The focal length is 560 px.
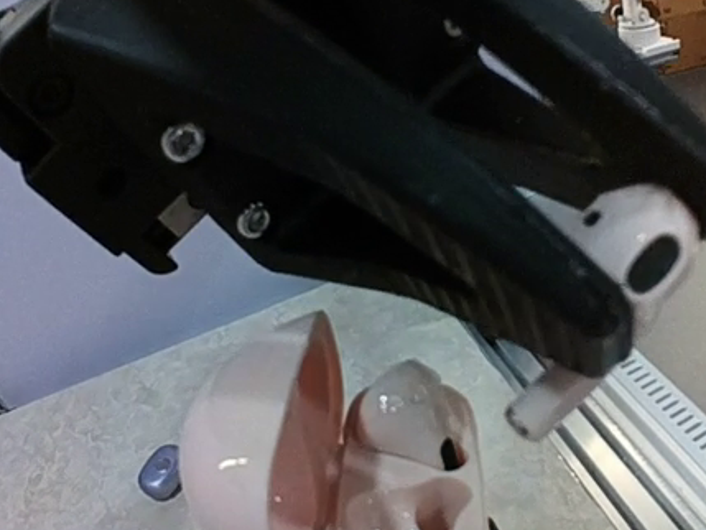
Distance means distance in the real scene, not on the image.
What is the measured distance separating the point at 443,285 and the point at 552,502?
0.41 meters

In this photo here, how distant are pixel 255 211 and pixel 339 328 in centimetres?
60.0

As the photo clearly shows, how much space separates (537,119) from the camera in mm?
76

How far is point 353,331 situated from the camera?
2.205 ft

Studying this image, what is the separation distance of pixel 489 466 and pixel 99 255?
597 mm

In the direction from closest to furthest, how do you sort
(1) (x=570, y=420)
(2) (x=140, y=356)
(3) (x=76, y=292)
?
(1) (x=570, y=420), (3) (x=76, y=292), (2) (x=140, y=356)

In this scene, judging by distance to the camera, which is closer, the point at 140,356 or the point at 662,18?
the point at 140,356

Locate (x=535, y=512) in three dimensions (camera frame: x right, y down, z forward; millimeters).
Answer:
(140, 197, 396)

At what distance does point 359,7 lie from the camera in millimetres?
86

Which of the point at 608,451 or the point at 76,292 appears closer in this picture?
the point at 608,451

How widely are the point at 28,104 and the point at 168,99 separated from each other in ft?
0.11

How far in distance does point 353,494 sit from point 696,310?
1.863ft

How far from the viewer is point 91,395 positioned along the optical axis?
28.52 inches

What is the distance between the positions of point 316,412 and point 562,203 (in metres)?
0.05

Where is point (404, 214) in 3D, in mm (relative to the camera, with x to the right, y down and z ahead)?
(5, -5, 53)

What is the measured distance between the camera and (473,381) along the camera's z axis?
0.54 m

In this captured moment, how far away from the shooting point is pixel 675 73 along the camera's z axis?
3321 millimetres

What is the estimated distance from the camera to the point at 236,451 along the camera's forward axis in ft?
0.20

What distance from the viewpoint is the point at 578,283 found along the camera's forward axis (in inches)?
1.81

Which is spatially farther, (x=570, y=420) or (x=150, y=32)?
(x=570, y=420)

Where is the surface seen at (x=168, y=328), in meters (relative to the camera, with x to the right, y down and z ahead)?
(-0.283, 0.097, 0.827)

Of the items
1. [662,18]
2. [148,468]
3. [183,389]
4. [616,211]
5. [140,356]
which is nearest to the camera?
[616,211]

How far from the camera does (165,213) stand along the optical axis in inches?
4.34
